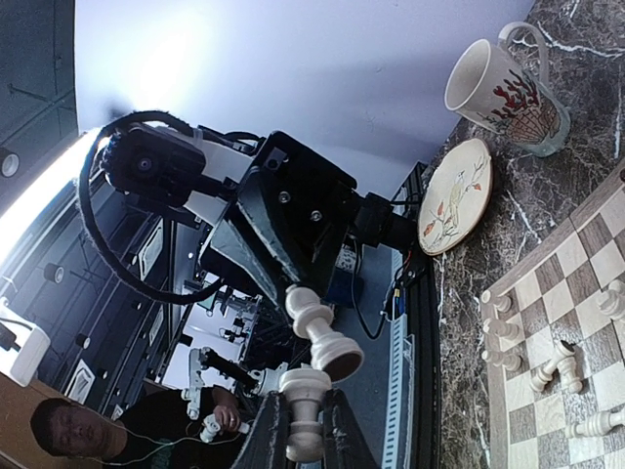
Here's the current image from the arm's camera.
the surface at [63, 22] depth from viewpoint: 187.8 centimeters
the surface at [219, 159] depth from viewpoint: 20.4 centimeters
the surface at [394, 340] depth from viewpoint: 54.4 centimeters
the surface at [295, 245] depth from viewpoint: 15.4 centimeters
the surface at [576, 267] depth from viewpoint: 21.9 centimeters
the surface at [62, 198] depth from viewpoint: 61.5 centimeters
